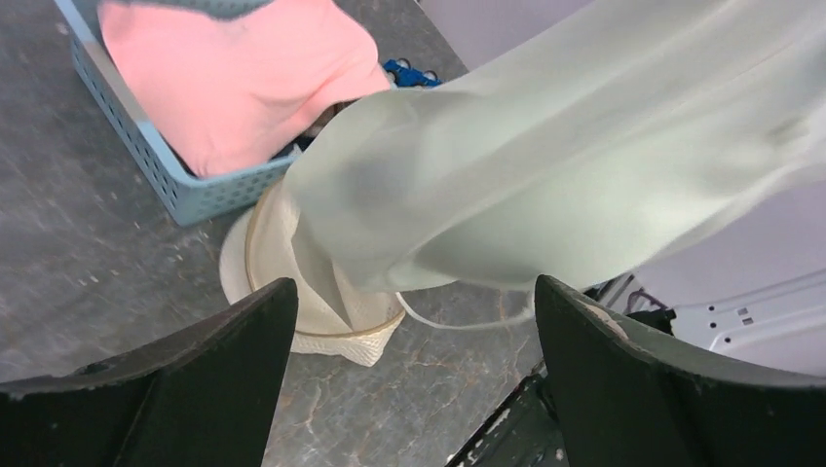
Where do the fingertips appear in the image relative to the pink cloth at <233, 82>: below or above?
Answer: below
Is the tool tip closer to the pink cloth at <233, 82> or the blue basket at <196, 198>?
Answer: the blue basket
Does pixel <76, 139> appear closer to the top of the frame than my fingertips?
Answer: yes
